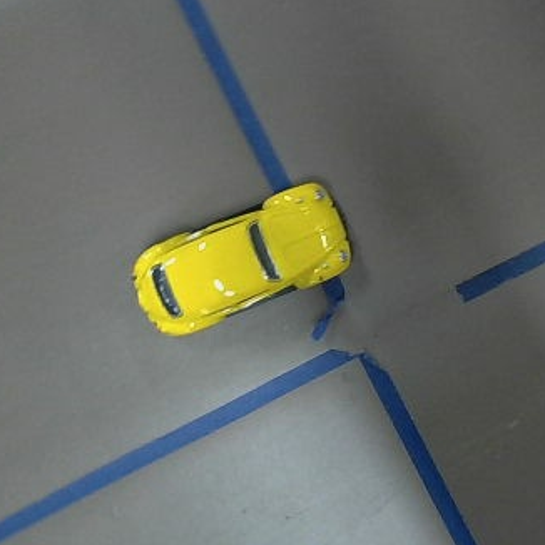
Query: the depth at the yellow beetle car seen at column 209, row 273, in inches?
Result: Maybe 14 in.
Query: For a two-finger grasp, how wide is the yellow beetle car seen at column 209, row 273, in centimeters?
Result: Close to 4 cm.
